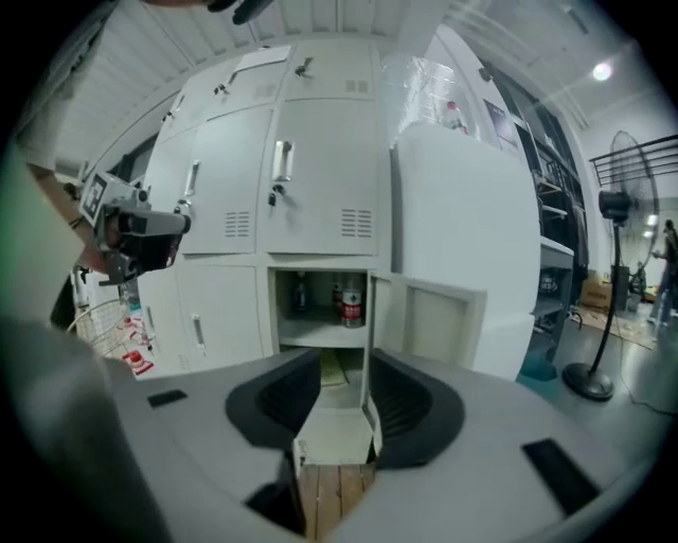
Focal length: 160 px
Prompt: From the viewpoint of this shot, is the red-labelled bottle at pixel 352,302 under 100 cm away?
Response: yes

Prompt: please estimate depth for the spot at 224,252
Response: 34.1 cm

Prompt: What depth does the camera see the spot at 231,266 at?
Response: 34.7 cm

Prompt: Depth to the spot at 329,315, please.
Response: 60.1 cm

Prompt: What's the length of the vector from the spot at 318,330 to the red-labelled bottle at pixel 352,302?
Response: 13.9 cm

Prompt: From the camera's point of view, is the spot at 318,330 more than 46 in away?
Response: no

